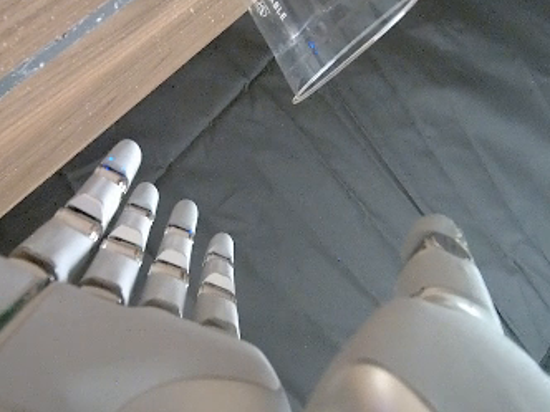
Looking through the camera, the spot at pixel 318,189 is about 626 mm away.
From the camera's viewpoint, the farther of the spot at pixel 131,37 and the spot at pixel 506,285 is the spot at pixel 506,285.
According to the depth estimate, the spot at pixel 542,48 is 912 mm from the camera.
